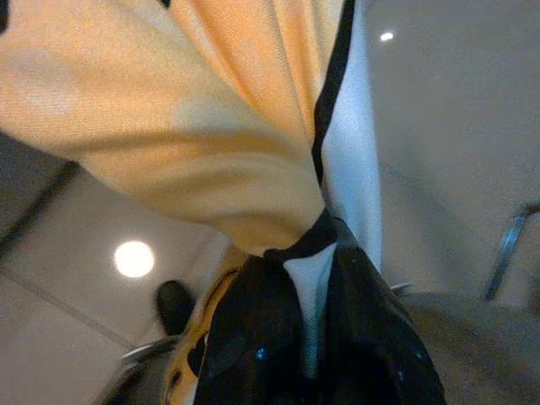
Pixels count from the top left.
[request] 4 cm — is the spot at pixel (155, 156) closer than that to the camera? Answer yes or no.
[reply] no
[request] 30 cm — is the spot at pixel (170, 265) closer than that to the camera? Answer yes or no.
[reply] no
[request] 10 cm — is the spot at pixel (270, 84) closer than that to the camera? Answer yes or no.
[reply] yes
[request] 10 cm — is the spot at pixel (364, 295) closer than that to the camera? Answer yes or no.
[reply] yes
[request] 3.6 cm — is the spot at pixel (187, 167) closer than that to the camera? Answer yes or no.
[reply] no
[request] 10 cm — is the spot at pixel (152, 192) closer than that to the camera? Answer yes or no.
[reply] yes
